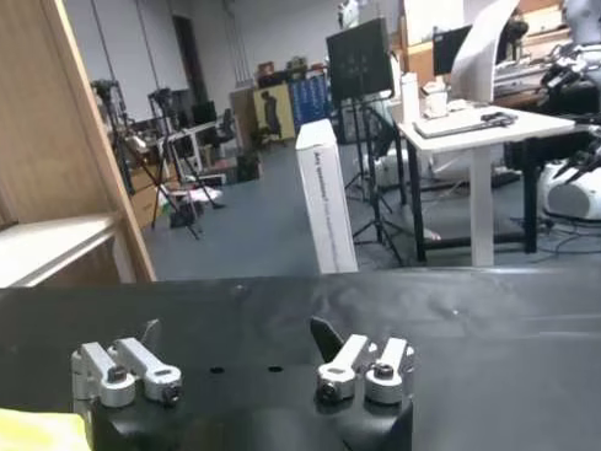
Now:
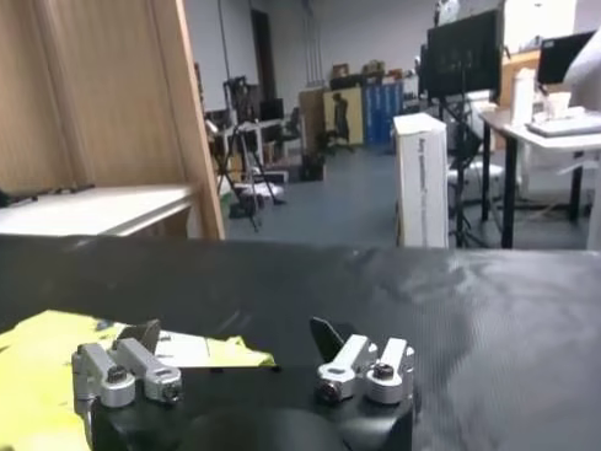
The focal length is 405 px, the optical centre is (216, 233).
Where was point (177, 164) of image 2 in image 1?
[99, 192]
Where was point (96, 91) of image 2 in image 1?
[7, 126]
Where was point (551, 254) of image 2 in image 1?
[392, 276]
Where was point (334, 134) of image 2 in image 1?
[267, 131]
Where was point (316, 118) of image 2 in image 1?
[248, 117]
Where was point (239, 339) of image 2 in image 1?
hidden
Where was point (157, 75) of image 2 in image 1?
[67, 105]
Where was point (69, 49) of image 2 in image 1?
out of view
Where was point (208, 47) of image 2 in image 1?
[132, 57]
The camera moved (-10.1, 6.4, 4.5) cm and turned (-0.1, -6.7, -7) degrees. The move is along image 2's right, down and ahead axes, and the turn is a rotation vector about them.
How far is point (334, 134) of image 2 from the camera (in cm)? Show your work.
Match in image 1: (267, 131)
Lens distortion: small
With the camera's turn undone = (267, 131) rotated by (0.1, 6.7, 7) degrees = (329, 138)
Shift in x = 329 - 334 = -5 px, too small to triangulate
Depth by eye: about 641.9 cm
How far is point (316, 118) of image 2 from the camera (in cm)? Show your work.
Match in image 1: (248, 117)
Lens distortion: small
With the camera's turn undone = (248, 117) rotated by (0.1, 6.7, 7) degrees = (311, 122)
Shift in x = 311 - 316 = -5 px, too small to triangulate
Depth by eye: about 639.7 cm
